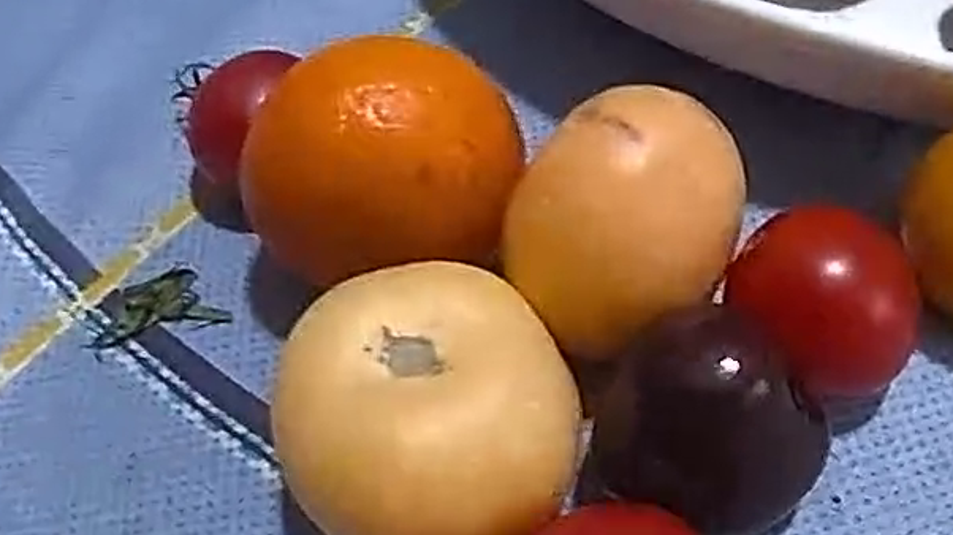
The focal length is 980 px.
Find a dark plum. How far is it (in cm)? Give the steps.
Position in the image: (708, 418)
Edge pixels: (600, 382), (823, 463)
Apparent size = √((823 − 600)² + (463 − 382)²) = 237 px
Real size ≈ 3.2 cm
Distance = focal length × real size ÷ apparent size = 980 × 3.2 ÷ 237 = 13.2 cm
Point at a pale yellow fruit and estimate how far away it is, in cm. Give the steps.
Position in the image: (426, 413)
Edge pixels: (277, 464), (571, 374)
Apparent size = √((571 − 277)² + (464 − 374)²) = 307 px
Real size ≈ 4.0 cm
Distance = focal length × real size ÷ apparent size = 980 × 4.0 ÷ 307 = 12.8 cm
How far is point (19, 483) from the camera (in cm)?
14.2
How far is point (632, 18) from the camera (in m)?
0.18
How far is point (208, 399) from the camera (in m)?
0.15
